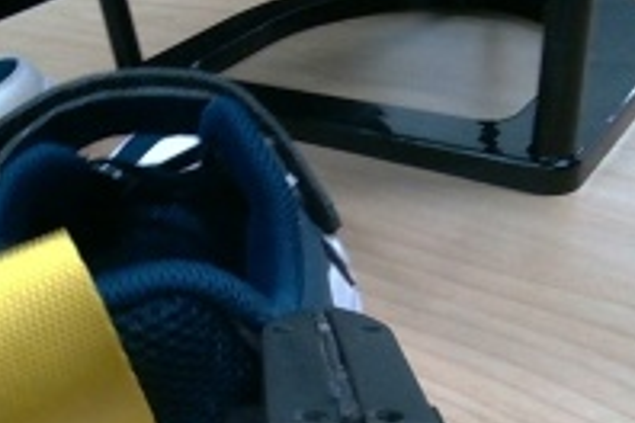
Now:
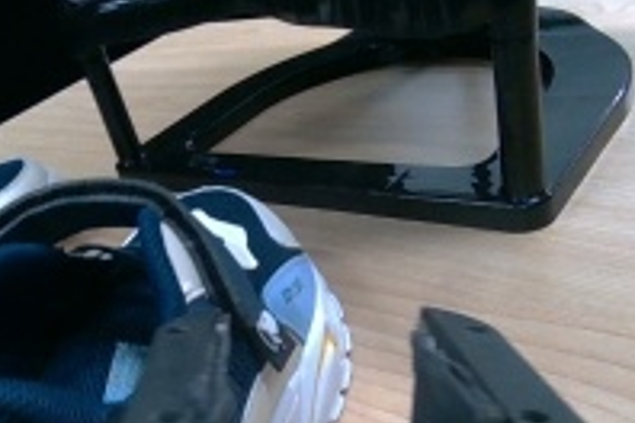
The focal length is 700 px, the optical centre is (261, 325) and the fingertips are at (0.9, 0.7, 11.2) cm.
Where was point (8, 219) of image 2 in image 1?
[36, 114]
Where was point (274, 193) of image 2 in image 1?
[288, 128]
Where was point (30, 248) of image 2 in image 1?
[62, 150]
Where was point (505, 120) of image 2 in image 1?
[547, 73]
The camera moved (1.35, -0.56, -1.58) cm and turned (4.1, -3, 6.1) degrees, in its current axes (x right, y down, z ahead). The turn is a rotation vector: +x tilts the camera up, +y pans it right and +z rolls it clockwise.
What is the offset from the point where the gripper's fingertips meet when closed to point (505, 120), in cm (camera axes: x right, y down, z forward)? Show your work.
Match in image 1: (547, 73)
Lens distortion: small
Corrected for the turn = (547, 73) rotated by (-4.1, 3, -6.1) degrees = (557, 93)
Shift in x = 557 - 505 = 52 px
Pixels from centre = 557 - 261 = 296 px
Depth = (focal length · move right - pixels from centre · move ahead) / shift = (700 · 1.35 - 296 · (-1.58)) / 52 = (945 - (-467.68)) / 52 = 1412.68 / 52 = 27.2 cm
Right of the camera = (x - centre x) · depth / focal length = (505 - 261) · 27.2 / 700 = 9.5 cm
Down from the camera = (y - centre y) · depth / focal length = (120 - 325) · 27.2 / 700 = -8.0 cm
From the fingertips = (right, down, depth) - fingertips = (9.5, -8.0, 27.2) - (0.9, 0.7, 11.2) = (8.6, -8.7, 16.0) cm
Between the fingers? no
